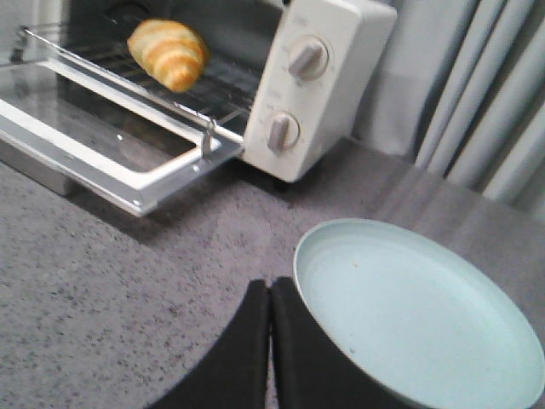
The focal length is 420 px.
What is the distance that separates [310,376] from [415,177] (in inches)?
23.25

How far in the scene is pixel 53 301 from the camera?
26.0cm

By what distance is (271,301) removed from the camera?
0.318 feet

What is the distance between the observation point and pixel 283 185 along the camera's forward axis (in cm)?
46.2

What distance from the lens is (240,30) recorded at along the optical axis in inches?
24.37

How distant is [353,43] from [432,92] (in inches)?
13.11

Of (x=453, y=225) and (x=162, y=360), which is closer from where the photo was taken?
(x=162, y=360)

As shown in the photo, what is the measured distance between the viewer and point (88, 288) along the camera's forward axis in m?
0.277

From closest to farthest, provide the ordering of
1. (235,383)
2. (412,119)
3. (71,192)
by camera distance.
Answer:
(235,383) < (71,192) < (412,119)

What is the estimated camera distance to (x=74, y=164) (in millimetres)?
339

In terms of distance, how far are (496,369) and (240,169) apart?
0.309 meters

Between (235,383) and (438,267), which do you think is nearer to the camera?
(235,383)

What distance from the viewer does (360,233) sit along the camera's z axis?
406mm

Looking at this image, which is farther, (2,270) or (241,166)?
(241,166)

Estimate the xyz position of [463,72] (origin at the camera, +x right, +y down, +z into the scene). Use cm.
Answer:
(27.0, -17.7, 60.5)

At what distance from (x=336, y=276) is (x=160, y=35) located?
0.984 ft

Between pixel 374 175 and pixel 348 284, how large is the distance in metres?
0.262

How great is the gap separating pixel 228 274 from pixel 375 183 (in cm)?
30.3

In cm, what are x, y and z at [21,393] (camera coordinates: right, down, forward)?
(-12.7, 9.9, 21.0)

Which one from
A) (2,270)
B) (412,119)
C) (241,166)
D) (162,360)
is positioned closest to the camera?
(162,360)

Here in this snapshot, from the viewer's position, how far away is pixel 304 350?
0.077 meters

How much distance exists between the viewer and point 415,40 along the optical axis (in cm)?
63.2

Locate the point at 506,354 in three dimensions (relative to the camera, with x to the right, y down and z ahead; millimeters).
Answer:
(180, 124, 329)
